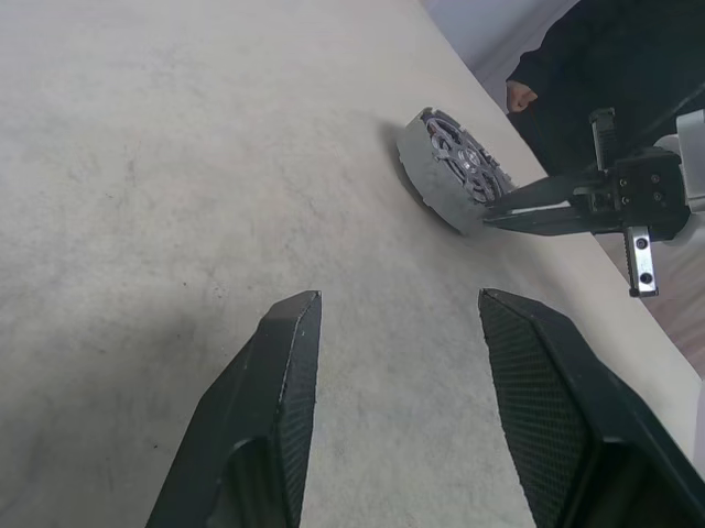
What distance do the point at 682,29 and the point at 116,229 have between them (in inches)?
42.95

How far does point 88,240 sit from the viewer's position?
11.9 cm

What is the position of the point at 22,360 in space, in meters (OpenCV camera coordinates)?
(-0.072, 0.021, 0.093)

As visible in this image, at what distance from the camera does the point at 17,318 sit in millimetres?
97

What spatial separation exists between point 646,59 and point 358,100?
0.84 metres

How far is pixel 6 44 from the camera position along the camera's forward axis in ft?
0.45

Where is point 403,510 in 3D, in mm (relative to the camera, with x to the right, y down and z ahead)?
(16, 78, 136)

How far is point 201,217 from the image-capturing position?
151 millimetres

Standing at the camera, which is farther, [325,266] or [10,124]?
[325,266]

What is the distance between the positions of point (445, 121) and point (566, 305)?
17.7 cm

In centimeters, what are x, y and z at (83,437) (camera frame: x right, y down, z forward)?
(-5.8, 3.7, 9.2)

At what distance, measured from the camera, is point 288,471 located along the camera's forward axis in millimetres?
67

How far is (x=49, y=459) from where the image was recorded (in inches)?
3.40

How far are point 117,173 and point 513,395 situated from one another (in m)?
0.13

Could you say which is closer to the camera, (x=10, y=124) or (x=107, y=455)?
(x=107, y=455)

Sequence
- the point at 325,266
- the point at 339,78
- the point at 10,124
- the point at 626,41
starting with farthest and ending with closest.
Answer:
the point at 626,41, the point at 339,78, the point at 325,266, the point at 10,124

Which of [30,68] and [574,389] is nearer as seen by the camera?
[574,389]

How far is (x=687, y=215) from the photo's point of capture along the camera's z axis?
8.83 inches

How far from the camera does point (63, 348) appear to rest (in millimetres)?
100

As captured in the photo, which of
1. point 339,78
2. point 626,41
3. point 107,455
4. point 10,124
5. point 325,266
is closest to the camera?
point 107,455

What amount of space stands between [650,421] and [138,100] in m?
0.18

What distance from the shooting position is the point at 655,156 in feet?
0.76

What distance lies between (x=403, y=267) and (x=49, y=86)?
0.16 metres
